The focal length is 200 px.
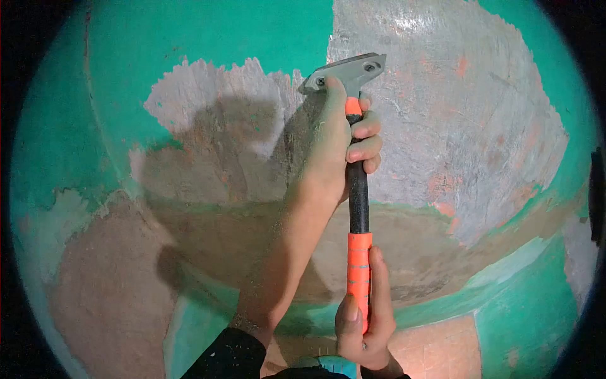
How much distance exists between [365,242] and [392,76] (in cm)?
21.2

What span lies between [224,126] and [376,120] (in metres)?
0.223

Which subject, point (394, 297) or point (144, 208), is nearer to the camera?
point (144, 208)

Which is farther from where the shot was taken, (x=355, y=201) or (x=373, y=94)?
(x=373, y=94)

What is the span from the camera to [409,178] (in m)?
0.311

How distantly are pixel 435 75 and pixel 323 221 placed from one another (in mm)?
255

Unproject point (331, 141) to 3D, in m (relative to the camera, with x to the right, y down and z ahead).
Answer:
(0.021, -0.049, 0.167)

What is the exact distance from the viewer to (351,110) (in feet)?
0.593

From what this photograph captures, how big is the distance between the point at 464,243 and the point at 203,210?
0.724 meters

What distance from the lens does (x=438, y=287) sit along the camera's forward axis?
25.65 inches

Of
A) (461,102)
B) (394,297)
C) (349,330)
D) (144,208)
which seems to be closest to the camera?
(349,330)

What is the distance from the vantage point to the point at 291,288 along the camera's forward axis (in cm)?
24.3

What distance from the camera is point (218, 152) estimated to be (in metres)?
0.301

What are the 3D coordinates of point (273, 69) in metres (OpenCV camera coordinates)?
(-0.045, -0.167, 0.212)

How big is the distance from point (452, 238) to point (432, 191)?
222mm

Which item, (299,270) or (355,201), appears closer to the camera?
(355,201)

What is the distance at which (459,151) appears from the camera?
25.9 cm

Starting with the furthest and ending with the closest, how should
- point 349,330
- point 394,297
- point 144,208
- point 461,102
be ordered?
point 394,297
point 144,208
point 461,102
point 349,330

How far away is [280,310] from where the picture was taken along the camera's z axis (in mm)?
252

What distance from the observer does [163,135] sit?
0.271 meters

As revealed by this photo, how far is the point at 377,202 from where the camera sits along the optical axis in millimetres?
355

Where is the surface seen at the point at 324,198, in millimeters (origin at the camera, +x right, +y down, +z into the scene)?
(17, 2, 193)

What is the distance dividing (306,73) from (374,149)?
137 millimetres
